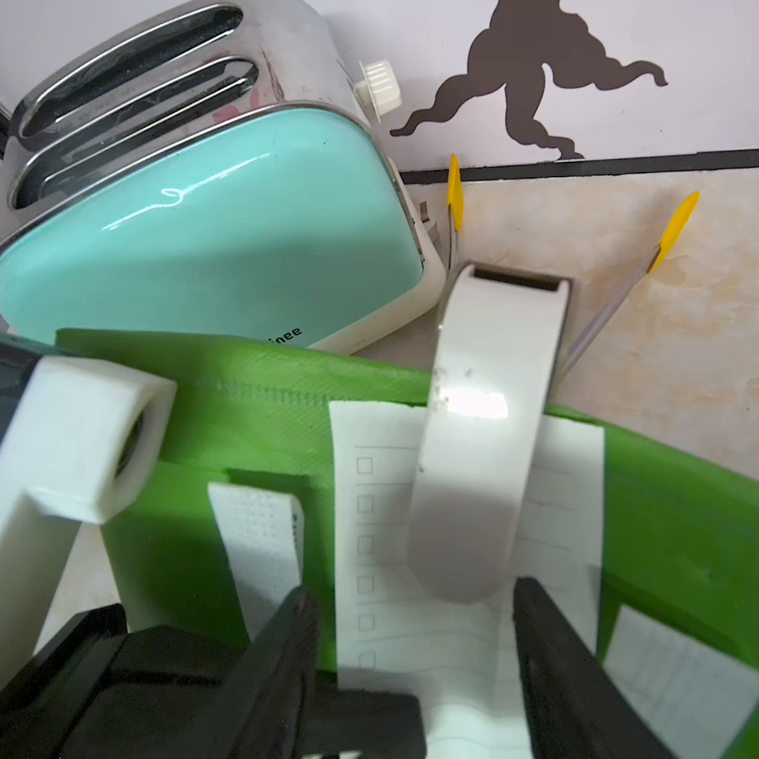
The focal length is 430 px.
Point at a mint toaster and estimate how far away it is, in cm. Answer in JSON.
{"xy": [203, 203], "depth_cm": 22.6}
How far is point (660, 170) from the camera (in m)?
0.41
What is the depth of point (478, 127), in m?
0.43
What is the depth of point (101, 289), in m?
0.24
